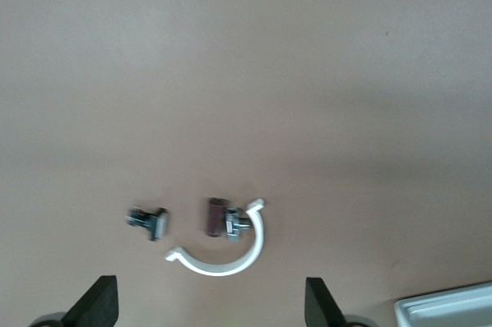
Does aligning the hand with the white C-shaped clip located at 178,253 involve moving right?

No.

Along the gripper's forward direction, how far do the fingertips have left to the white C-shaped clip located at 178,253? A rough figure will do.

~0.39 m.

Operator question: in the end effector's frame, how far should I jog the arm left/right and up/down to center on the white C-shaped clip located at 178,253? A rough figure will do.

Left 0.08 m, down 0.11 m.

